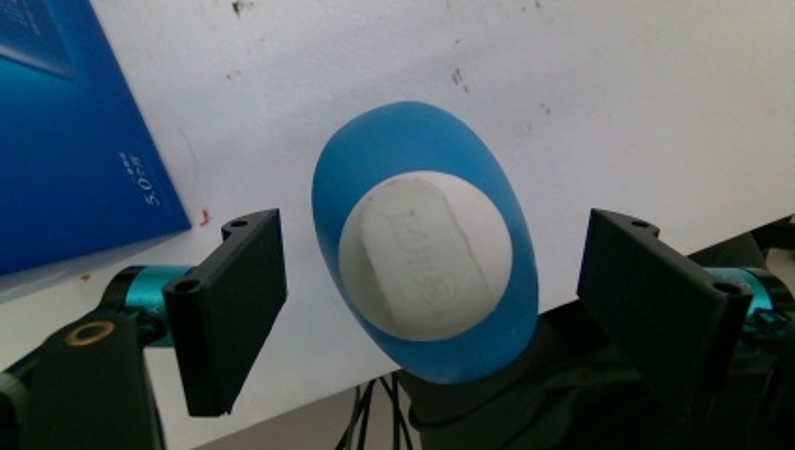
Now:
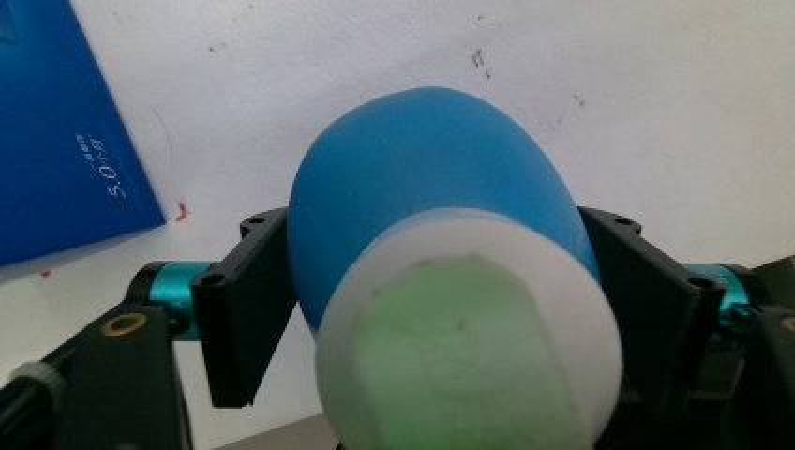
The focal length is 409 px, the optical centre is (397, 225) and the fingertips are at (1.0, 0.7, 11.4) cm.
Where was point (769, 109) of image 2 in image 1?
[707, 110]
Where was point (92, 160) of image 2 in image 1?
[132, 173]
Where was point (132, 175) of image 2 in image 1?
[162, 186]
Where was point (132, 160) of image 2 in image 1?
[161, 173]
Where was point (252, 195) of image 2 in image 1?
[266, 202]
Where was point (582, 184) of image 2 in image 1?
[552, 180]
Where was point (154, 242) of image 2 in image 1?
[181, 246]
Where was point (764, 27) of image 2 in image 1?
[697, 42]
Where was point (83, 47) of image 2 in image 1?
[120, 79]
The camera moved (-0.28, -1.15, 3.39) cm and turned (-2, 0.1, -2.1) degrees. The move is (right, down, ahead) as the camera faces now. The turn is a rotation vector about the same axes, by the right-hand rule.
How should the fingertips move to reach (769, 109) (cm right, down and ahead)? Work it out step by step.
In image 1: (707, 110)
Lens distortion: small
Without the rotation = (707, 110) rotated by (2, -0.1, 2.1) degrees = (713, 106)
Parallax in x = 713 − 769 = -56 px
Pixels from centre = 713 − 397 = 316 px
Depth = (focal length × move right − pixels from centre × move ahead) / parallax = (409 × (-0.28) − 316 × 3.39) / (-56) = (-114.52 − 1071.24) / (-56) = -1185.76 / (-56) = 21.2 cm
Right of the camera ≈ 19.5 cm
Down from the camera ≈ -6.0 cm
From the fingertips = (right, down, depth) − fingertips = (19.5, -6.0, 21.2) − (1.0, 0.7, 11.4) = (18.5, -6.7, 9.8) cm
Between the fingers? no
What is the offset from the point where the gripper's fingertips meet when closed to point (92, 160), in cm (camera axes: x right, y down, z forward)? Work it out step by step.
In image 1: (132, 173)
Lens distortion: small
Without the rotation = (132, 173) rotated by (2, -0.1, 2.1) degrees = (132, 149)
Parallax in x = 132 − 92 = 40 px
Pixels from centre = 132 − 397 = -265 px
Depth = (focal length × move right − pixels from centre × move ahead) / parallax = (409 × (-0.28) − (-265) × 3.39) / 40 = (-114.52 − (-898.35)) / 40 = 783.83 / 40 = 19.6 cm
Right of the camera ≈ -14.8 cm
Down from the camera ≈ -3.2 cm
From the fingertips = (right, down, depth) − fingertips = (-14.8, -3.2, 19.6) − (1.0, 0.7, 11.4) = (-15.8, -3.9, 8.2) cm
Between the fingers? no
